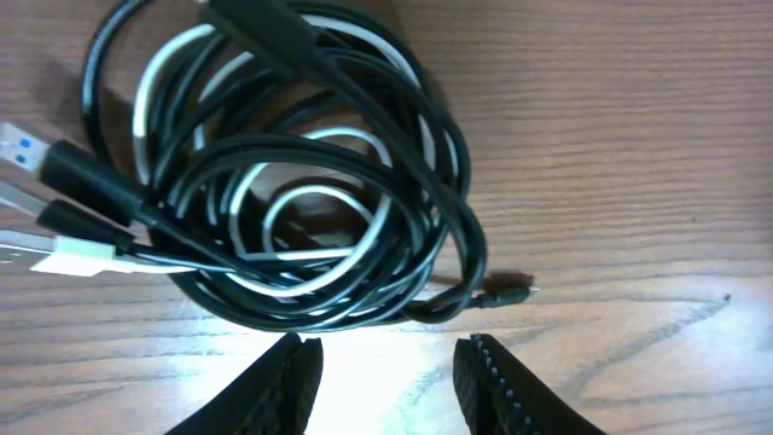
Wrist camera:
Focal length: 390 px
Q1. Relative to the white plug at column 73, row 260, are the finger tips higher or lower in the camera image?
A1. lower

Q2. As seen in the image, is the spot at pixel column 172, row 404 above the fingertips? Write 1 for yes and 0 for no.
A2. 0

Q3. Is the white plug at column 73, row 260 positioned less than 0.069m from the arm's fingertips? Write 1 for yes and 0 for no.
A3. 0

